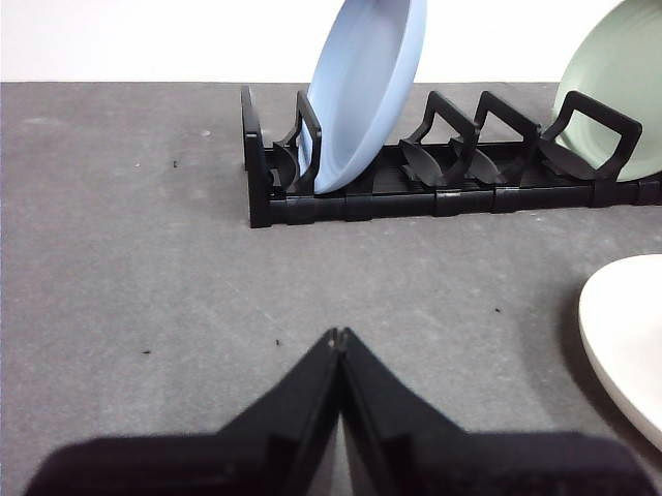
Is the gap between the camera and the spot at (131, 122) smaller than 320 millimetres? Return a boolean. False
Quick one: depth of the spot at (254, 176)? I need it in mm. I'd estimate 360 millimetres.
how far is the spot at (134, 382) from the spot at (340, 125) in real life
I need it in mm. roughly 278 millimetres
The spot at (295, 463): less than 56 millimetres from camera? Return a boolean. False
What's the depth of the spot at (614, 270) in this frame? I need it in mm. About 315 millimetres from the camera.
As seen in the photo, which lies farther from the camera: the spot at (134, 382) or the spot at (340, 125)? the spot at (340, 125)
